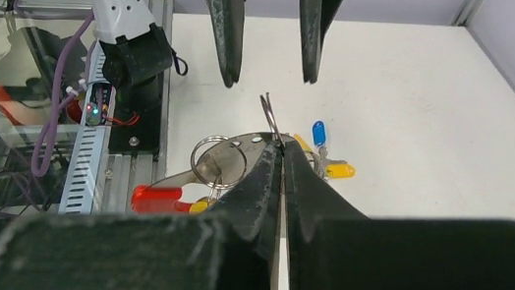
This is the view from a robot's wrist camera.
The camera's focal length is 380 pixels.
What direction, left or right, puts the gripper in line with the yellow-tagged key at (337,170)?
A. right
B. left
A. right
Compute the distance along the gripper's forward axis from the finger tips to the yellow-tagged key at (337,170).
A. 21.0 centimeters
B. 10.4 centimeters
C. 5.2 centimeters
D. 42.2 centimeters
A. 21.0 centimeters
